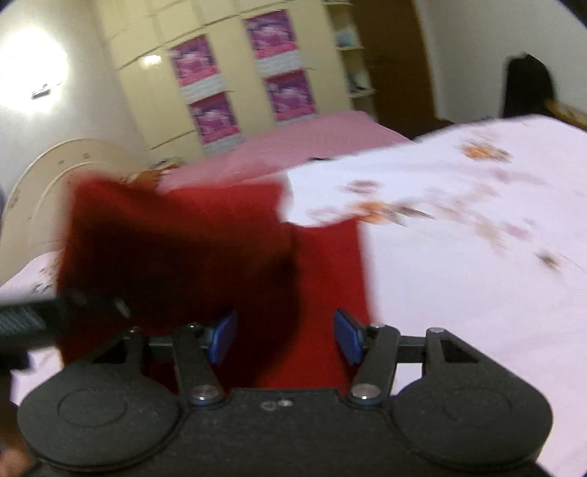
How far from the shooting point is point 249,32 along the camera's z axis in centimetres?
182.0

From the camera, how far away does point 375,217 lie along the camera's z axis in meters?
0.304

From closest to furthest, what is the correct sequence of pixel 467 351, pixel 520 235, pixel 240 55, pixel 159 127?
pixel 467 351, pixel 520 235, pixel 240 55, pixel 159 127

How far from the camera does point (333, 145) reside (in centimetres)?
122.6

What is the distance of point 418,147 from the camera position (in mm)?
419

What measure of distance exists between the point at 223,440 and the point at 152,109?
2851 mm

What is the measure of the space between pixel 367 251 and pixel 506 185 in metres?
0.228

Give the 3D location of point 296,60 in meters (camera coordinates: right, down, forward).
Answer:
(0.082, -1.691, 2.013)

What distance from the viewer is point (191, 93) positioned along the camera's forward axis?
212.0 centimetres

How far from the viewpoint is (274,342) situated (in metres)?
0.158

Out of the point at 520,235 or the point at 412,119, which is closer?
the point at 520,235

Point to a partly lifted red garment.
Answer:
(323,294)

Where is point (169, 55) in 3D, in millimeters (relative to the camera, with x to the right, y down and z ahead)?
(-1091, -1792, 1866)

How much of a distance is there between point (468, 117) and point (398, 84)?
0.876 metres

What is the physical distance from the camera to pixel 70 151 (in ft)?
4.362

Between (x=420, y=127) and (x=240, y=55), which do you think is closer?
(x=240, y=55)

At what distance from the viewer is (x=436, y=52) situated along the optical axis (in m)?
2.195

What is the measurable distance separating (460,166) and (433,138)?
0.132 metres
